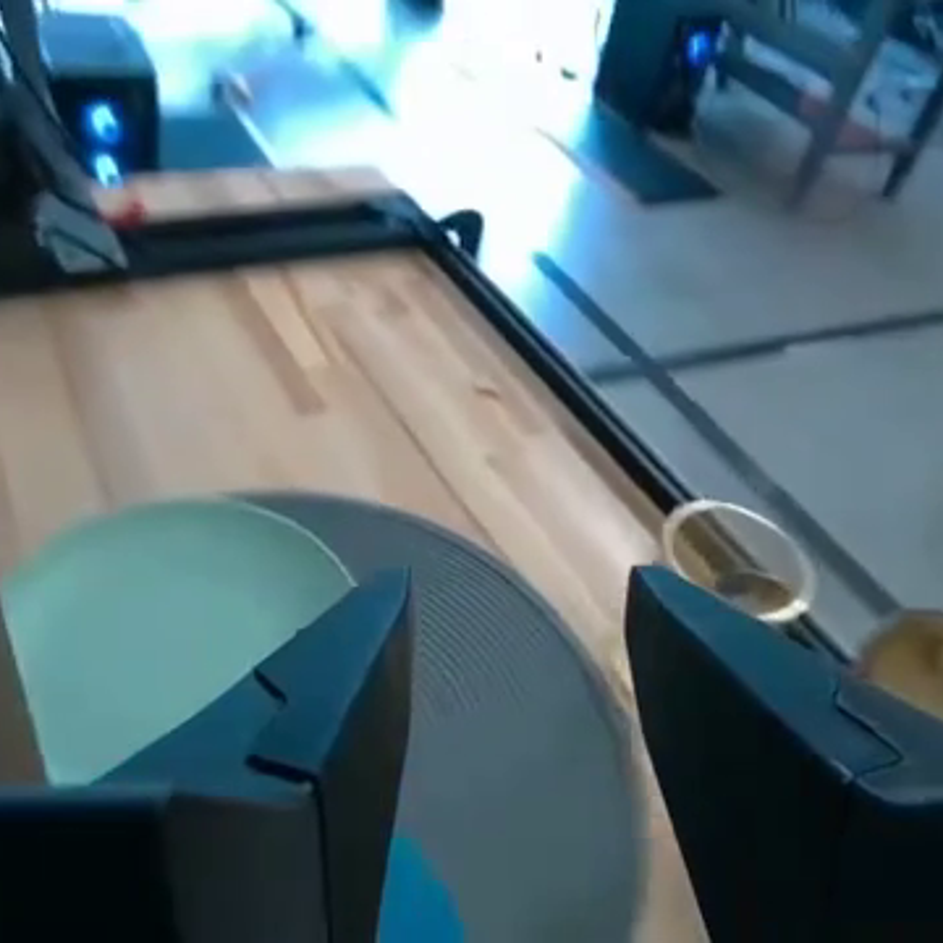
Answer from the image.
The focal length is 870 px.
To be in line with the pale green plate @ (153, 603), the fingertips should slide 18.5 centimetres to the left.
The approach depth from the fingertips to the pale green plate is about 34.0 centimetres.
